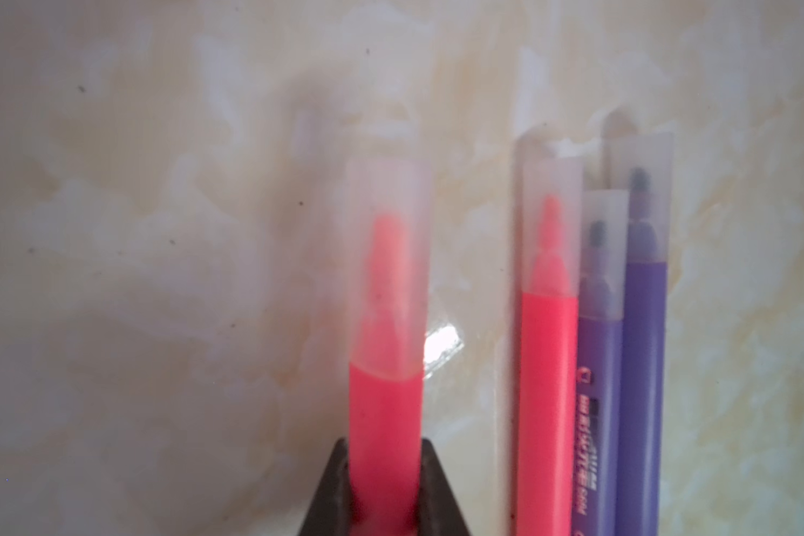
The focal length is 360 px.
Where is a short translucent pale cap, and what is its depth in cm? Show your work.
Location: (605, 204)
Edge pixels: (601, 319), (606, 190)
Apparent size = √((606 − 601)² + (319 − 190)²) = 129 px
Actual size ≈ 3.5 cm
Depth = focal length × actual size ÷ apparent size = 360 × 3.5 ÷ 129 = 9.8 cm
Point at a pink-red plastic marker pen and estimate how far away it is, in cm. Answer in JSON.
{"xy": [551, 207], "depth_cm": 10.2}
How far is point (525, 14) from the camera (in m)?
0.104
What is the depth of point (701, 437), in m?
0.143
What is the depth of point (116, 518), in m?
0.087
